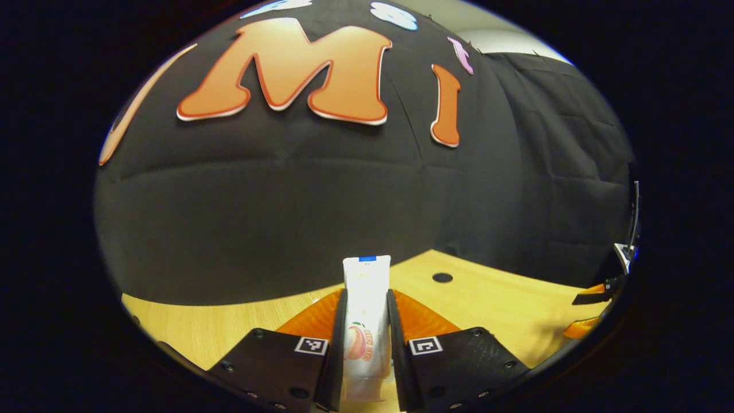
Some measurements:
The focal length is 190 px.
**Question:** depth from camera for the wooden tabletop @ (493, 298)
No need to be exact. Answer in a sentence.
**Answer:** It's about 12 inches away.

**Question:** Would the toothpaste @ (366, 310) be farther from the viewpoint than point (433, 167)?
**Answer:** Nope

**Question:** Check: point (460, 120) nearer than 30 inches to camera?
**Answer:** Yep

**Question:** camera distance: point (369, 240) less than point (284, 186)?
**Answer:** Nope

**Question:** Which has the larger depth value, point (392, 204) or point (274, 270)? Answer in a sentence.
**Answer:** I'd go with point (392, 204).

